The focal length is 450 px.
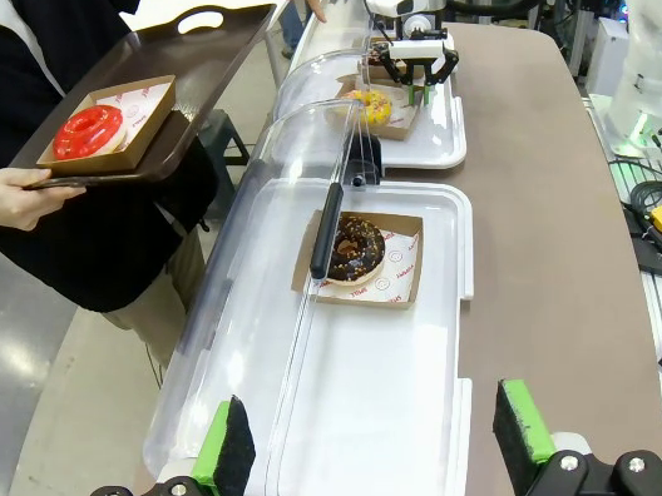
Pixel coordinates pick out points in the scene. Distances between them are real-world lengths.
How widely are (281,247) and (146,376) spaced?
114.9 centimetres

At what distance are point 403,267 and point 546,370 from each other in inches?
8.28

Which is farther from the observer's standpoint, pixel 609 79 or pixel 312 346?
pixel 609 79

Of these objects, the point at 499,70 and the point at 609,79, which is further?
the point at 609,79

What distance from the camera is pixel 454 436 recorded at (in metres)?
0.409

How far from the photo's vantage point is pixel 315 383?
0.480 metres

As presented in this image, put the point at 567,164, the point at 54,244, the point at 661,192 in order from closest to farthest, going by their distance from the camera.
the point at 54,244, the point at 567,164, the point at 661,192

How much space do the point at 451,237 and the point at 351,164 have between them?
0.164 meters

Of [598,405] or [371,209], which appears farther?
[371,209]

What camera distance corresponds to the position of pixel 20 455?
1.297 meters

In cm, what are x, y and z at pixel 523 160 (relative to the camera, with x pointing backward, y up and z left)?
(-66.4, 13.9, -30.1)

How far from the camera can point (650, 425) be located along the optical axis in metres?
0.398

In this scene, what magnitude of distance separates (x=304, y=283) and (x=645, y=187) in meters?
0.746

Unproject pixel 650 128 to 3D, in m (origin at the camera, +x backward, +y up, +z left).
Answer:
(-0.815, 0.276, -0.708)

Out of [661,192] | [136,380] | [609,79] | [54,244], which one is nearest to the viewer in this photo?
[54,244]

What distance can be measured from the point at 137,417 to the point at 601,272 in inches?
56.31

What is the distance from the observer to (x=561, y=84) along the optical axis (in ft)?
2.587

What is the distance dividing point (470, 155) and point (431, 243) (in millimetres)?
198

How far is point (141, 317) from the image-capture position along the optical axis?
2.435 ft

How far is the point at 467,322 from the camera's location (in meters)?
0.510

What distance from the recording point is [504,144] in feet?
2.266

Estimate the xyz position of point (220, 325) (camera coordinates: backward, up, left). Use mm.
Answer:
(-520, -90, 131)

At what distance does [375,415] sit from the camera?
450mm
